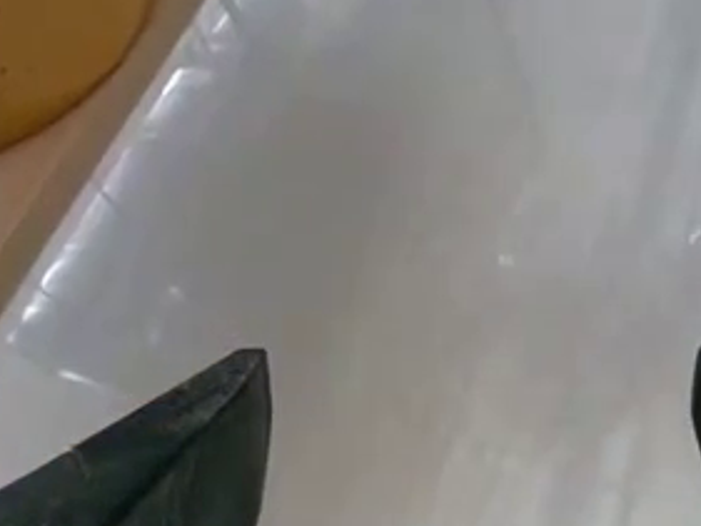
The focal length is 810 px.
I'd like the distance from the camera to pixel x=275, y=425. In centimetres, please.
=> 34.1 cm.
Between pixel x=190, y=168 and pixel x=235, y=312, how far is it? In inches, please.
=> 4.2 in.
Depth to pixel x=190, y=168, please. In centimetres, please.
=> 45.0 cm.
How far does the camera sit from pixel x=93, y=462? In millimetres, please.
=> 74 mm.
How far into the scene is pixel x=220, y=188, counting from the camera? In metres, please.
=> 0.432 m.
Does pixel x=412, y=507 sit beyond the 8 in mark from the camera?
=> Yes.
